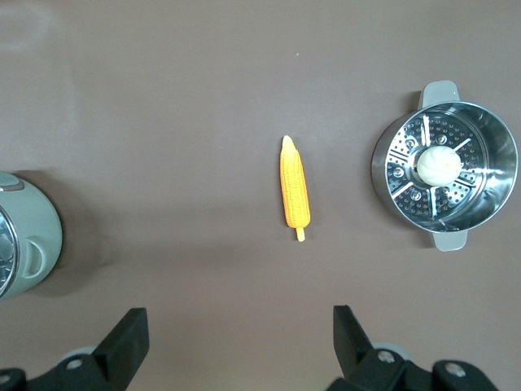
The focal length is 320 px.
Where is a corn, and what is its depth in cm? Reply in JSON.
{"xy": [291, 171], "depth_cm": 60.7}
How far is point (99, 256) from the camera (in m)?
0.67
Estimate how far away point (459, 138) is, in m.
0.62
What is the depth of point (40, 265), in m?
0.57
